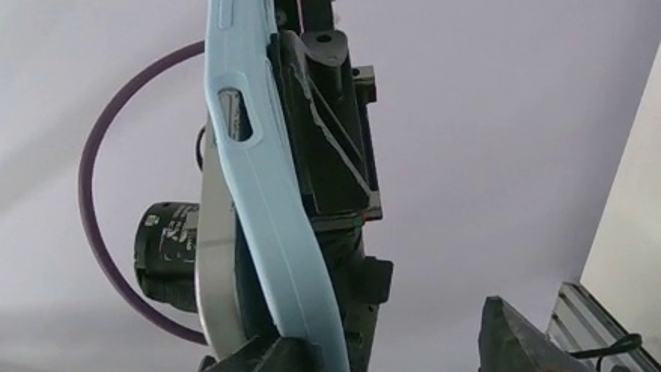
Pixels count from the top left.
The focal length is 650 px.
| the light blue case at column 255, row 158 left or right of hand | left |
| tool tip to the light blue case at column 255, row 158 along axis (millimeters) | 14 |
